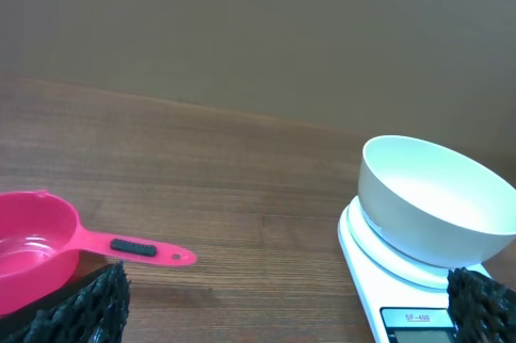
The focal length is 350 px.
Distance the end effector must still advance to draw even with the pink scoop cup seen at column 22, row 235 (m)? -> 0.150 meters
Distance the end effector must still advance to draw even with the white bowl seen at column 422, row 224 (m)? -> 0.163 meters
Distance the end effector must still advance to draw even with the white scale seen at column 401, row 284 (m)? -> 0.162 meters
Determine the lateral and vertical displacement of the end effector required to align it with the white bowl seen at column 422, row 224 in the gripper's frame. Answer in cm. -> right 10.4 centimeters and down 9.8 centimeters
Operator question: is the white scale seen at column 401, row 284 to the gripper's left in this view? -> no
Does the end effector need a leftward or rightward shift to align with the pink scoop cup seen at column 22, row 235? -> left
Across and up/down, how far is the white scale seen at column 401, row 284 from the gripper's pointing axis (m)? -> right 0.095 meters and down 0.165 meters
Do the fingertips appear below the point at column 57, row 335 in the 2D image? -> no
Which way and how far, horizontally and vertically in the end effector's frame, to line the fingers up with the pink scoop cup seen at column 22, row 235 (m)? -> left 0.220 meters and down 0.102 meters
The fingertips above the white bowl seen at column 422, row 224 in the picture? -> no
